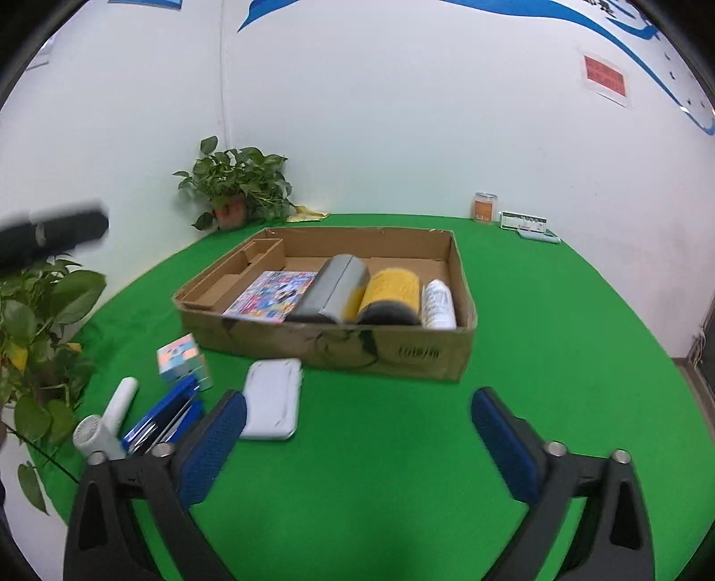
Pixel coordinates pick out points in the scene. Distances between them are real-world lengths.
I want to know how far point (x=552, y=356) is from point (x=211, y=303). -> 20.8 in.
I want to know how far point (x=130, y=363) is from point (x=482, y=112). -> 48.7 in.
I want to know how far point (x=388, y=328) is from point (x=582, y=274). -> 24.7 in.
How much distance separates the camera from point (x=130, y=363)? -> 14.6 in.
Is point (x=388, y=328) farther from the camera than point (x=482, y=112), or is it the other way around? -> Point (x=482, y=112).
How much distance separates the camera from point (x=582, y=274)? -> 21.7 in.
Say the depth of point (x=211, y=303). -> 15.3 in.
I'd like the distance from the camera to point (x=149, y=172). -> 26.7 in.
